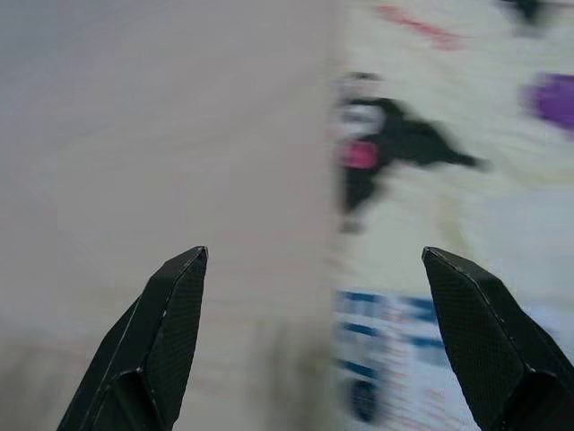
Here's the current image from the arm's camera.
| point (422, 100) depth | 18.2in. |
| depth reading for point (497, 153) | 16.4in. |
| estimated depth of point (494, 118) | 17.8in. |
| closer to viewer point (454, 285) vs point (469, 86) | Point (454, 285). |
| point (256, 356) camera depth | 14.0in. |
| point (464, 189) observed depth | 15.0in. |
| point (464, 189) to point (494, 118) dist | 5.4in. |
